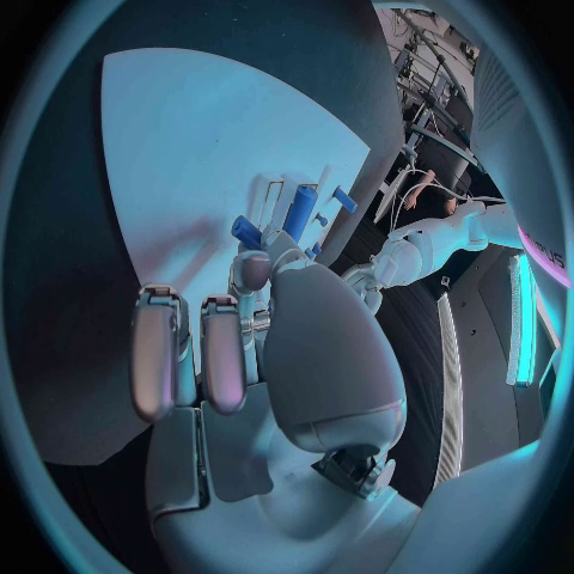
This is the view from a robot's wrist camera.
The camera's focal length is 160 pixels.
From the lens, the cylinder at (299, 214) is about 17 centimetres away.
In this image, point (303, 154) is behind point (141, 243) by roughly 7 centimetres.
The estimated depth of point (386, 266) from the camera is 30 centimetres.
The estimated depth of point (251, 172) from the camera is 12 centimetres.
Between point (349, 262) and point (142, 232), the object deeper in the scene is point (349, 262).
